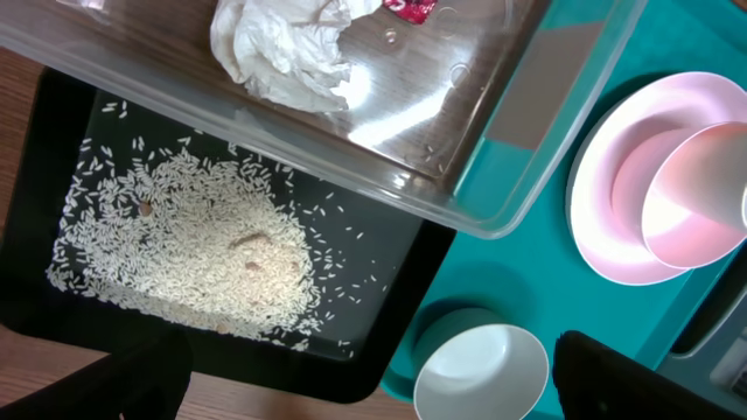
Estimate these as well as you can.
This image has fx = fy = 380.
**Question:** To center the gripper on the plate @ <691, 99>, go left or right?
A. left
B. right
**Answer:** B. right

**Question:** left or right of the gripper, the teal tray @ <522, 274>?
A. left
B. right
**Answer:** B. right

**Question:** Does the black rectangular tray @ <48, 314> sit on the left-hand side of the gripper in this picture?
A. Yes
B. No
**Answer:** A. Yes

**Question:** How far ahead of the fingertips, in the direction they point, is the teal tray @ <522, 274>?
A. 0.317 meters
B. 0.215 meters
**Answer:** B. 0.215 meters

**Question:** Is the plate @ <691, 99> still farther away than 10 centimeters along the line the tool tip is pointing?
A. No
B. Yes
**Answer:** B. Yes

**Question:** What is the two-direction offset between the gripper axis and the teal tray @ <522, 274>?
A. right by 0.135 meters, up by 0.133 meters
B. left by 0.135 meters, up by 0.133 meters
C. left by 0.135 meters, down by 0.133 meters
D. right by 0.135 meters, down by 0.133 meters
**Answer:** D. right by 0.135 meters, down by 0.133 meters

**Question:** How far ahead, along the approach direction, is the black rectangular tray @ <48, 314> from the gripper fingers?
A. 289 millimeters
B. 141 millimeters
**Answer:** B. 141 millimeters

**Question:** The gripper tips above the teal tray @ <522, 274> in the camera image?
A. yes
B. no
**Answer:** B. no

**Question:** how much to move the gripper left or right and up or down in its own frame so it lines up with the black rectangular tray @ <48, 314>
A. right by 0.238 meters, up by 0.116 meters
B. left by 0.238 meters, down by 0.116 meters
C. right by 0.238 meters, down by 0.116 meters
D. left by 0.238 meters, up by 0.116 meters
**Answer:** B. left by 0.238 meters, down by 0.116 meters

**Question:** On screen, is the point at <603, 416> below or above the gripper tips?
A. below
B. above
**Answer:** A. below

